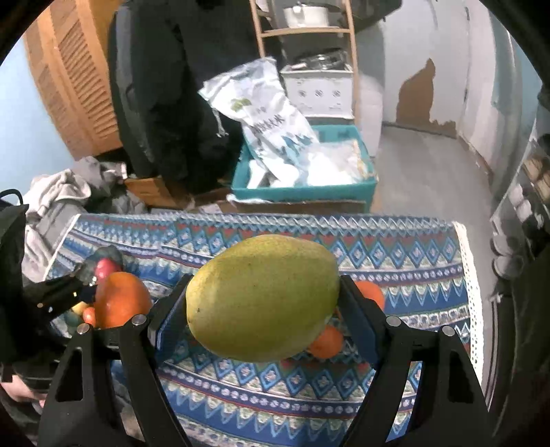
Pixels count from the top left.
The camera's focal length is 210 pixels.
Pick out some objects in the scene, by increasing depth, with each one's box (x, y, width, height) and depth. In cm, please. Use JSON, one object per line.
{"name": "orange fruit", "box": [308, 325, 35, 34], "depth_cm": 22.6}
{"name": "orange fruit", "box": [355, 281, 30, 30], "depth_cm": 24.4}
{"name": "red round fruit", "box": [95, 258, 26, 23], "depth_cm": 35.4}
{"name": "teal plastic bin", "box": [232, 125, 145, 86], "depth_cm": 45.6}
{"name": "white plastic bag", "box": [297, 140, 78, 46], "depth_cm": 48.1}
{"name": "white plastic bag", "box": [199, 57, 119, 130], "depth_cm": 48.5}
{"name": "white storage box", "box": [280, 65, 74, 54], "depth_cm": 55.0}

